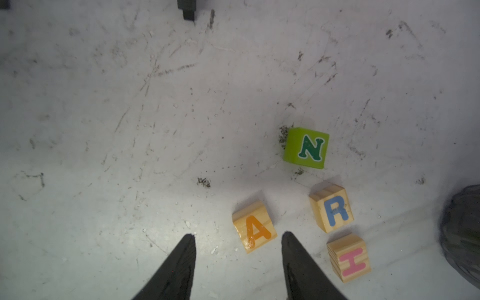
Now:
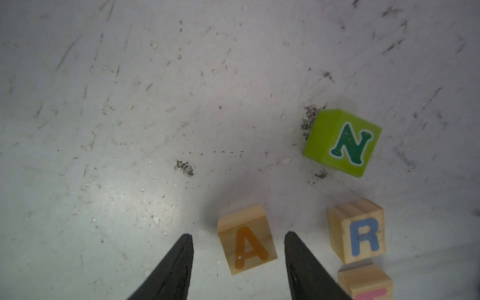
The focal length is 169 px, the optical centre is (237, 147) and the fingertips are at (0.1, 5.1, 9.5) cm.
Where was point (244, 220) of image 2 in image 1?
[250, 211]
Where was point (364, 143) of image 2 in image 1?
[319, 146]
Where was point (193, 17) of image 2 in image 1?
[198, 84]
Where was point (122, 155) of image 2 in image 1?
[160, 180]
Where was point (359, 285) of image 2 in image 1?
[341, 249]
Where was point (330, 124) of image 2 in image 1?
[295, 137]
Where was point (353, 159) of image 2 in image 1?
[315, 157]
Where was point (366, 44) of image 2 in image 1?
[312, 81]
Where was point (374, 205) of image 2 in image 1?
[339, 187]
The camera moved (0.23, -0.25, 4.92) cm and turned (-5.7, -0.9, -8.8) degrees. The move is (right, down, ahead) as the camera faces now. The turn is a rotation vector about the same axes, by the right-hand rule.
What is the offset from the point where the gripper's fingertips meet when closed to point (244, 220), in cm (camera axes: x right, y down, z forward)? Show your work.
Same point in image 1: (250, 211)
Lens distortion: small
Without the rotation = (250, 211) rotated by (5.7, 0.9, 8.8) degrees = (244, 194)
Parallax in y = 194 - 220 = -26 px
Pixels from centre = 194 - 147 = 47 px
Depth = (focal length · move down - pixels from centre · move ahead) / parallax = (169 · (-0.25) - 47 · 4.92) / (-26) = (-42.25 - 231.24) / (-26) = -273.49 / (-26) = 10.5 cm
Right of the camera ≈ 0.5 cm
Down from the camera ≈ 4.3 cm
Offset = (right, down, depth) - fingertips = (0.5, 4.3, 10.5) - (0.1, 5.1, 9.5) = (0.4, -0.8, 1.0) cm
Would closing now pinch that exact spot? maybe
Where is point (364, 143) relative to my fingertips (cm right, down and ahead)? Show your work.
Same point in image 1: (319, 146)
Lens distortion: small
Without the rotation = (319, 146) rotated by (5.7, 0.9, 8.8) degrees = (323, 142)
Parallax in x = 323 - 364 = -41 px
Pixels from centre = 323 - 237 = 86 px
Depth = (focal length · move right - pixels from centre · move ahead) / parallax = (169 · 0.23 - 86 · 4.92) / (-41) = (38.87 - 423.12) / (-41) = -384.25 / (-41) = 9.4 cm
Right of the camera = (x - centre x) · depth / focal length = (364 - 237) · 9.4 / 169 = 7.1 cm
Down from the camera = (y - centre y) · depth / focal length = (143 - 147) · 9.4 / 169 = -0.2 cm
Offset = (right, down, depth) - fingertips = (7.1, -0.2, 9.4) - (0.1, 5.1, 9.5) = (7.0, -5.3, -0.1) cm
Would closing now pinch that exact spot? no
